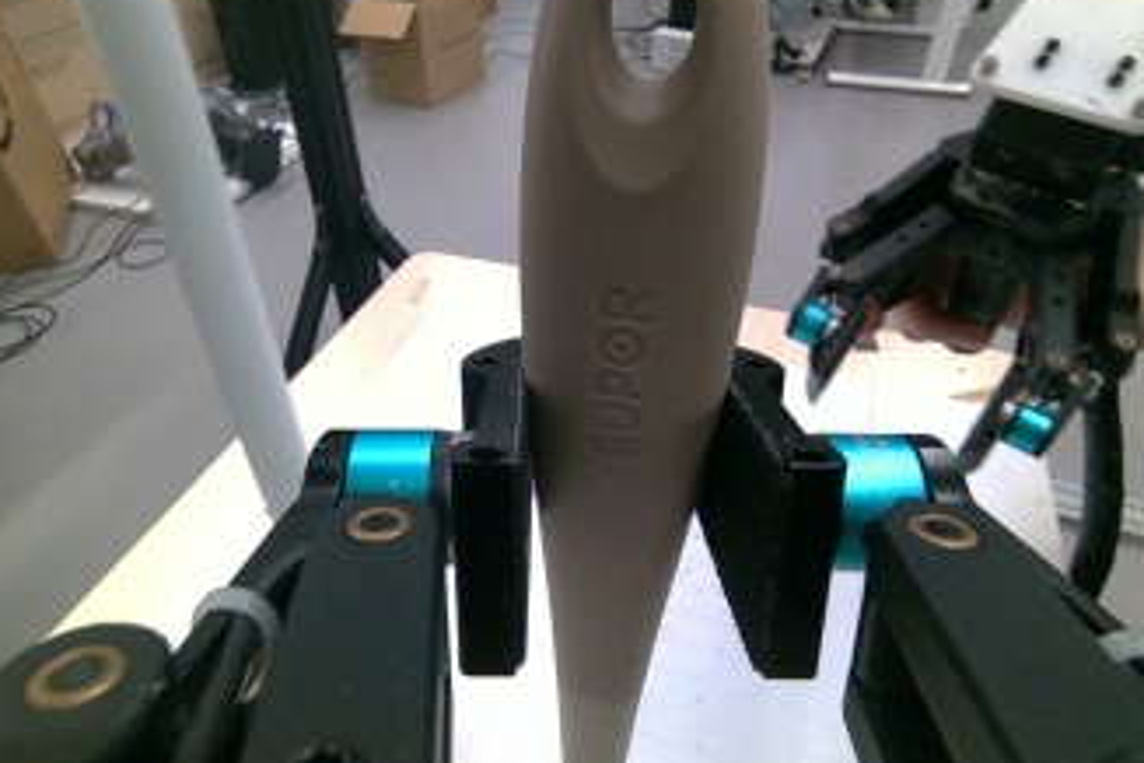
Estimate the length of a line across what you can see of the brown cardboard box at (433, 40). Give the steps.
True span: about 46.5 cm
Edge pixels: (362, 40), (481, 40)
Span in the image = 481 - 362 = 119 px
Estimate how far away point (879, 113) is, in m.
2.687
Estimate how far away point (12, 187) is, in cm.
186.8
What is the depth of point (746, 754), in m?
0.389
